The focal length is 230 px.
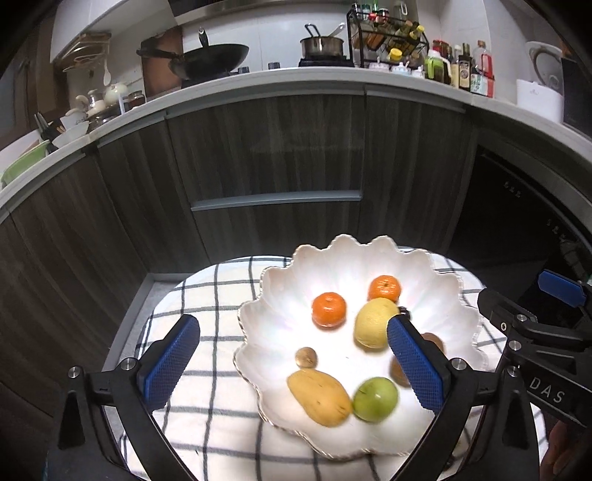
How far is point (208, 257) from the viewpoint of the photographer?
900 mm

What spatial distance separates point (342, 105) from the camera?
526 mm

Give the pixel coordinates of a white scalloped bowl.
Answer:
(281, 329)

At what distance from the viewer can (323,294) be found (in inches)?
11.14

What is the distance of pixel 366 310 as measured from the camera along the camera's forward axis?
244 millimetres

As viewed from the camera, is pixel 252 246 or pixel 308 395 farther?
pixel 252 246

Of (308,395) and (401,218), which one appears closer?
(308,395)

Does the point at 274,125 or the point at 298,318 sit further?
the point at 274,125

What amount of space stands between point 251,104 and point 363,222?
533 millimetres

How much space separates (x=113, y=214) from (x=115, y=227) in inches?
2.41

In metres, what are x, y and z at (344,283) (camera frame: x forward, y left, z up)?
(0.327, -0.075, -0.047)

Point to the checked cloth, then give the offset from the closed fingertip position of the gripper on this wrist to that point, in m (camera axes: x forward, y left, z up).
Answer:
(207, 296), offset (0.220, 0.140, -0.039)

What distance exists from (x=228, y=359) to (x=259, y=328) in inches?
2.71

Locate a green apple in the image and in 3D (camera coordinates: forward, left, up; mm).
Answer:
(374, 399), at (172, -77, -139)

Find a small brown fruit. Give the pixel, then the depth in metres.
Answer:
(305, 357), 0.234 metres

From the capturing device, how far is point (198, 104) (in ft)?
1.690

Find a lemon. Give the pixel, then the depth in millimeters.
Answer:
(374, 323), 230 millimeters

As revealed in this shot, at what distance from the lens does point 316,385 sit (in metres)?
0.193

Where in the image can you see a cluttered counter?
(259, 78)

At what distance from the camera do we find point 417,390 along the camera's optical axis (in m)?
0.070

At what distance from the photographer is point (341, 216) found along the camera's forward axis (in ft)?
2.493

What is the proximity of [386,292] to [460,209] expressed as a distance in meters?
0.668

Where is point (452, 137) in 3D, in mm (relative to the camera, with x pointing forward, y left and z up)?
(537, -519, 372)
